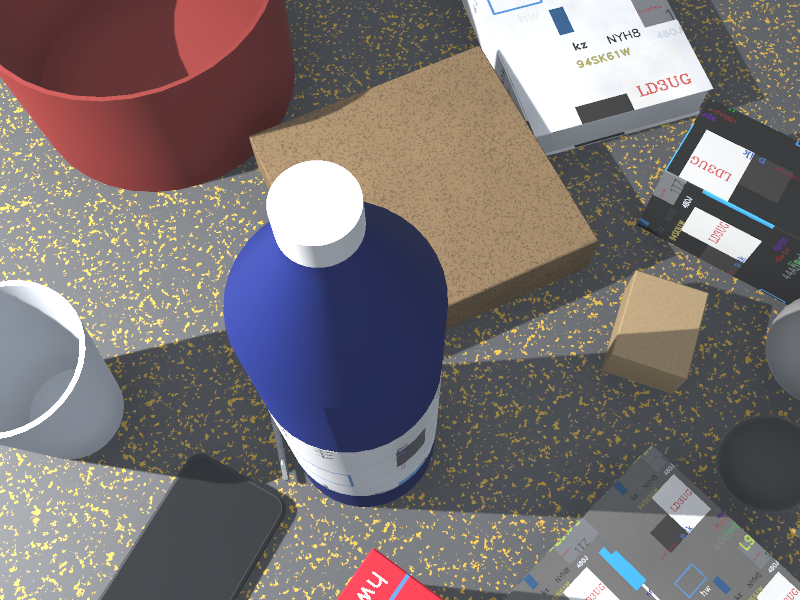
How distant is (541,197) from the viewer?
574 millimetres

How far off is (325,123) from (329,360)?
1.047ft

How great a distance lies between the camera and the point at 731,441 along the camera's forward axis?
0.516 metres

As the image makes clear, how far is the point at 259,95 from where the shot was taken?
0.595m

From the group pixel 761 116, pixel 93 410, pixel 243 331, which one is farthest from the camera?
pixel 761 116

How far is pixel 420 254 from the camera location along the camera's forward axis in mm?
333

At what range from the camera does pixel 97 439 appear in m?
0.540

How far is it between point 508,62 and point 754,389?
27.9 centimetres

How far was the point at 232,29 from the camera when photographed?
67.7 cm

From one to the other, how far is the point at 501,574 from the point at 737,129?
1.024ft

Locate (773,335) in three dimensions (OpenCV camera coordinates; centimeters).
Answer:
(22.8, 2.2, 53.9)

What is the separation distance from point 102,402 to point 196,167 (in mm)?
182

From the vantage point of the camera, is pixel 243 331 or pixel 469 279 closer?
pixel 243 331

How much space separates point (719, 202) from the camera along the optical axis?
0.540 m

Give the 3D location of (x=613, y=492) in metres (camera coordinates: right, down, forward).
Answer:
(0.125, 0.113, 0.516)

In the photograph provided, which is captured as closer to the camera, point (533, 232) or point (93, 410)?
point (93, 410)

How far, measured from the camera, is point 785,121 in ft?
2.113
